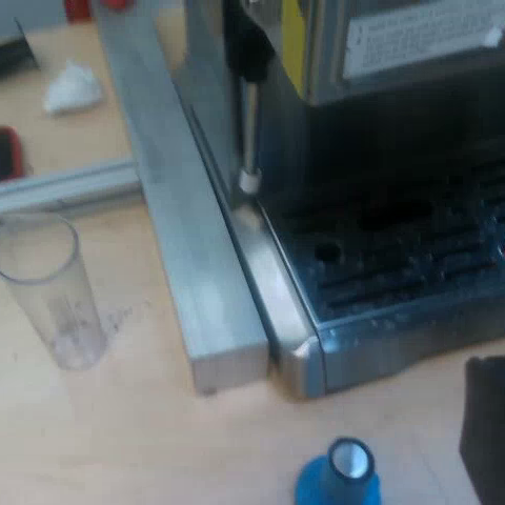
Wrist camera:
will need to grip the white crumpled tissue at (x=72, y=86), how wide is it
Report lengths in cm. The span of the white crumpled tissue at (x=72, y=86) from edge to edge is 4.3cm.
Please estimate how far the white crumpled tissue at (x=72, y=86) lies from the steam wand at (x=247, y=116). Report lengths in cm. The straight-line distance between the white crumpled tissue at (x=72, y=86) and the steam wand at (x=247, y=116) is 27.3cm.
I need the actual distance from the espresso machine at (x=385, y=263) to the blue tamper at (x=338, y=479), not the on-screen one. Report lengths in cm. Straight-line distance, the espresso machine at (x=385, y=263) to the blue tamper at (x=338, y=479): 15.3cm.
